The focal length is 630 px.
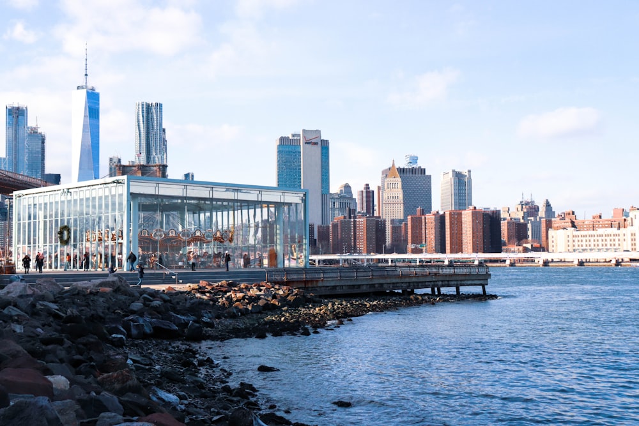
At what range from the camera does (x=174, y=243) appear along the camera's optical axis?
52719mm

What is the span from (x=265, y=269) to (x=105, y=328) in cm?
3059

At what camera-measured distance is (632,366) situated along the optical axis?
26.0m

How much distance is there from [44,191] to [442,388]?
47.6m

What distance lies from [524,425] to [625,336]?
2157 cm

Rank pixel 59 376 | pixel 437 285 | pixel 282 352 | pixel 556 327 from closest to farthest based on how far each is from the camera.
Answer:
1. pixel 59 376
2. pixel 282 352
3. pixel 556 327
4. pixel 437 285

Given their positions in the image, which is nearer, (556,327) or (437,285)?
(556,327)

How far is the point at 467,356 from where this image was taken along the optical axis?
2777cm

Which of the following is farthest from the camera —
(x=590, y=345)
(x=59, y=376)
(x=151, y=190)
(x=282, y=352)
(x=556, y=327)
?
(x=151, y=190)

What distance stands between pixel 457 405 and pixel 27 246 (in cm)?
5067

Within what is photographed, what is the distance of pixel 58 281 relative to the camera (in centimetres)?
3809

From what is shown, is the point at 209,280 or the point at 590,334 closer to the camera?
the point at 590,334

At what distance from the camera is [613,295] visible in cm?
7519

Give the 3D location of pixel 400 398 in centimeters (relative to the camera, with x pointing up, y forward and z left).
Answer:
(-583, 1991, -256)

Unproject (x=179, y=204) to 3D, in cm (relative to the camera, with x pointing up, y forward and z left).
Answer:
(70, 5331, 1173)

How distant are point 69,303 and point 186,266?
86.4 feet

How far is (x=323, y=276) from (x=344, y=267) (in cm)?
1470

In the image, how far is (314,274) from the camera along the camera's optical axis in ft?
162

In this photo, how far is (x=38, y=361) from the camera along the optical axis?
13094 millimetres

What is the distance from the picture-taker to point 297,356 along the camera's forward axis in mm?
26156

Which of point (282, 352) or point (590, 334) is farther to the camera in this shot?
point (590, 334)

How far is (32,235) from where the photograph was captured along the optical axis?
58531 mm

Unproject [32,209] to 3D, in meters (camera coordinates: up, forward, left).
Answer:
(0.36, 58.94, 26.68)
